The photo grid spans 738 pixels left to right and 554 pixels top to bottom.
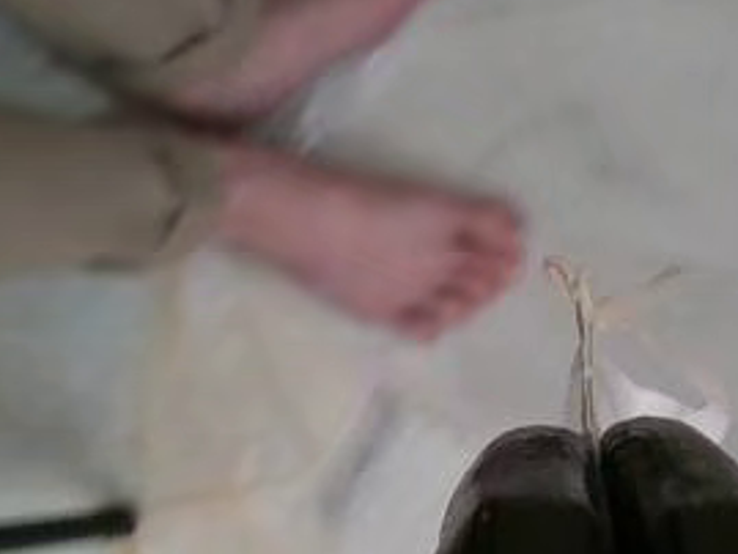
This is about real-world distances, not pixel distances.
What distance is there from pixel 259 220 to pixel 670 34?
0.25 m

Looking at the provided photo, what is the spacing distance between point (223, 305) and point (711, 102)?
0.32 m

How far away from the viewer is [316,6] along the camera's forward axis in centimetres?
65.3

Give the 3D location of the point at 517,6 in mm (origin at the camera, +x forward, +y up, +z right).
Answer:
(653, 155, 87)

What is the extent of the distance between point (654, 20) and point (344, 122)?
191mm

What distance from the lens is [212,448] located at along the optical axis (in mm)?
713

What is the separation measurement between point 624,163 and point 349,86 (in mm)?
174

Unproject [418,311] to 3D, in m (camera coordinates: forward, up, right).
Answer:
(0.642, -0.020, 0.029)

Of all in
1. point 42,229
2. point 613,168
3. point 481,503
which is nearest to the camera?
point 481,503

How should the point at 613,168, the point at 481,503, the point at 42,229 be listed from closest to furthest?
the point at 481,503, the point at 42,229, the point at 613,168

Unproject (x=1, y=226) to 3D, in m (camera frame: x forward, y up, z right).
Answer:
(0.458, 0.018, -0.141)

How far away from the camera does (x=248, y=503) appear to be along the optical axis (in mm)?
698

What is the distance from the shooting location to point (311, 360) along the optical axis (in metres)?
0.69

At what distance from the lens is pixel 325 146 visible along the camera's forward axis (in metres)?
0.69

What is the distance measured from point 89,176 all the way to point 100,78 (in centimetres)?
7.9

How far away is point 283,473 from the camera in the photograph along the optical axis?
688 mm

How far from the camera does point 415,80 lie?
672mm

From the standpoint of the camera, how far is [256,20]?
591 millimetres

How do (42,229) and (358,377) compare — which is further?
(358,377)

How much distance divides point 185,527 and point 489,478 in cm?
66.7

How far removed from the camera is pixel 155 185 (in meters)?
0.56

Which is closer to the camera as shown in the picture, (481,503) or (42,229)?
(481,503)
